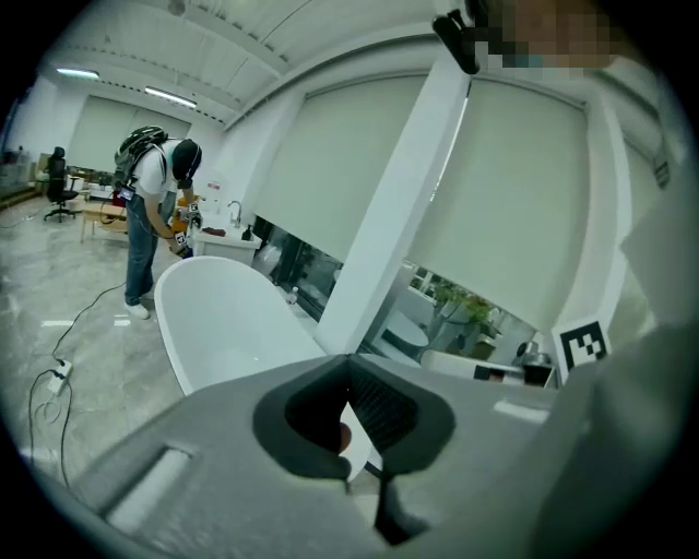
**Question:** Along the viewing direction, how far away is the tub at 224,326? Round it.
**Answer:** 94 cm

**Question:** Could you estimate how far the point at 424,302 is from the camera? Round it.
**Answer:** 103 cm

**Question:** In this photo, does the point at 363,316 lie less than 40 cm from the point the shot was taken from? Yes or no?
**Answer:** no

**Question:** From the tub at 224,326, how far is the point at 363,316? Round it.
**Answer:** 95 cm

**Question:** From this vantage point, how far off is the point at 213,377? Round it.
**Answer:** 72 cm

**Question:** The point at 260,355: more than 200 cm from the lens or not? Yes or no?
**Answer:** no

